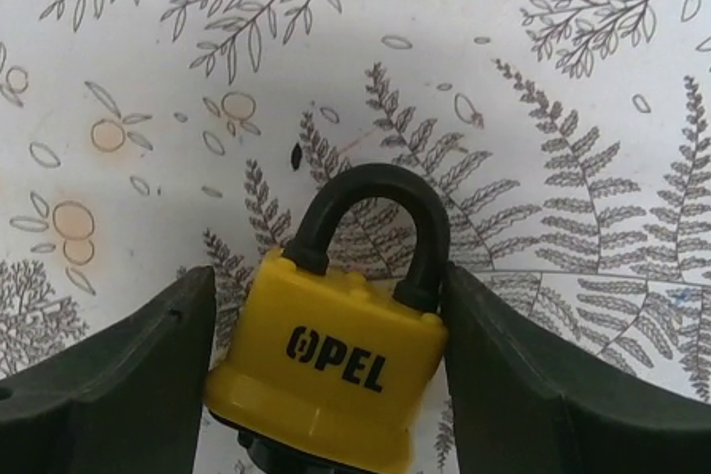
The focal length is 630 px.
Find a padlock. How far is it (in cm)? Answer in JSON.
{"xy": [328, 366], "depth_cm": 12.9}
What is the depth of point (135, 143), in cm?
15.4
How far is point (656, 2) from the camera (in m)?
0.139
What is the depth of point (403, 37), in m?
0.145
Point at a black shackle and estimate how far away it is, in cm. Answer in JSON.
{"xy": [371, 180], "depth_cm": 13.6}
